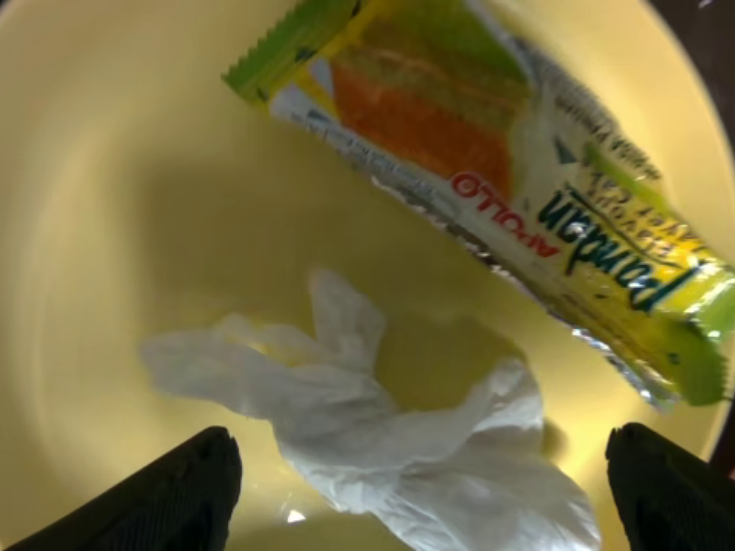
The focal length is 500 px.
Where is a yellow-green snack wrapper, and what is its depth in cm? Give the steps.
Position in the image: (449, 107)
Opposite edges: (467, 245), (584, 88)
Apparent size = √((584 − 467)² + (245 − 88)²) = 196 px
Physical size ≈ 4.7 cm
Depth = focal length × physical size / apparent size = 500 × 4.7 / 196 = 12.0 cm
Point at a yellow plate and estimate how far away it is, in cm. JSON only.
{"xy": [138, 208], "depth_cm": 11.6}
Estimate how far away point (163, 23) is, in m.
0.108
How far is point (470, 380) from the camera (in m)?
0.136
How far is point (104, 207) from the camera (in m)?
0.112
